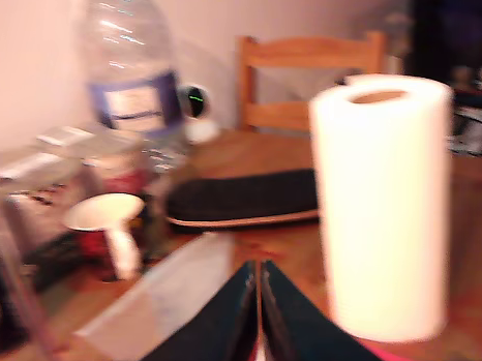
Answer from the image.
How long is the paper towel roll at (381, 128) (cm)? No need to be exact. Format: JSON
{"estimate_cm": 23}

Quick one: is the paper towel roll at (381, 128) under 5.2 cm wide? Format: JSON
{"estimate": false}

distance from camera to the metallic stand at (10, 266) (cm)? No need to be exact. Format: JSON
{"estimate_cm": 32}

